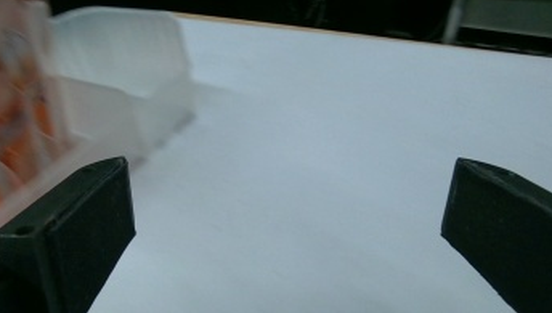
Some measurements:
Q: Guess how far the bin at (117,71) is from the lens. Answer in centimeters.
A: 37.4cm
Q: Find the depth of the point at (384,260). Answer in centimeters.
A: 20.9cm
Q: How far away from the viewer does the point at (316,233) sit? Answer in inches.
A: 8.9in
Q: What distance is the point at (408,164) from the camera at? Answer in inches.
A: 10.7in
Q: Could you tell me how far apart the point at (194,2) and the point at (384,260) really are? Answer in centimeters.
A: 149.9cm
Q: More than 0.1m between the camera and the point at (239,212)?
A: yes
